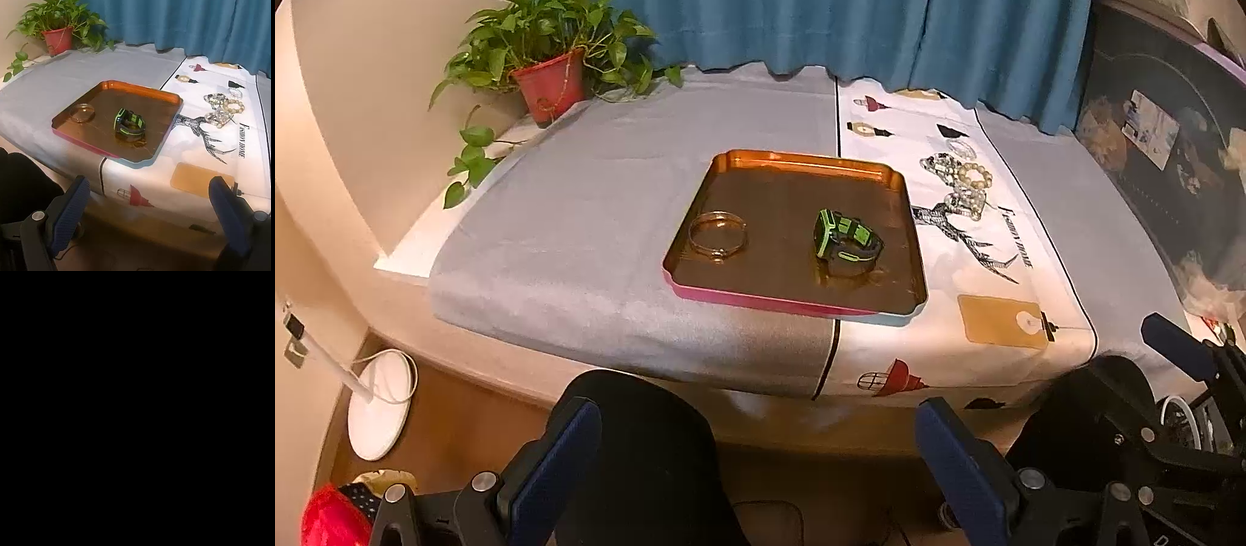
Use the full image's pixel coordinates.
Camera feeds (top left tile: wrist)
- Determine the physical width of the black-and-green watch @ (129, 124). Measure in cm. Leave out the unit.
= 7
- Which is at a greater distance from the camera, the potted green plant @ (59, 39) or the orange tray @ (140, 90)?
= potted green plant
